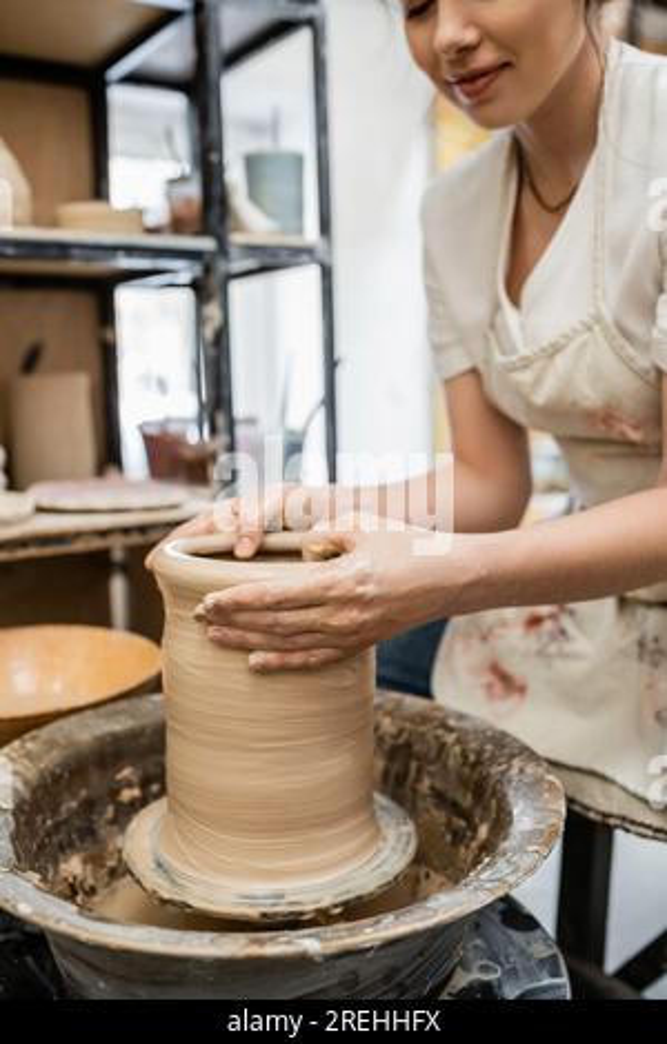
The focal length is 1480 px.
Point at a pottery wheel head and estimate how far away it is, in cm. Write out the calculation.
Position in the image: (270, 898)
Opposite edges: (134, 876), (405, 869)
Size in the image = √((405 − 134)² + (876 − 869)²) = 271 px
Actual size ≈ 20.5 cm
Depth = focal length × actual size / size in the image = 1480 × 20.5 / 271 = 112.0 cm
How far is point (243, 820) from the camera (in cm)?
111.3
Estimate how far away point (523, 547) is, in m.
1.110
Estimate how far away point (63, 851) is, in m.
1.207
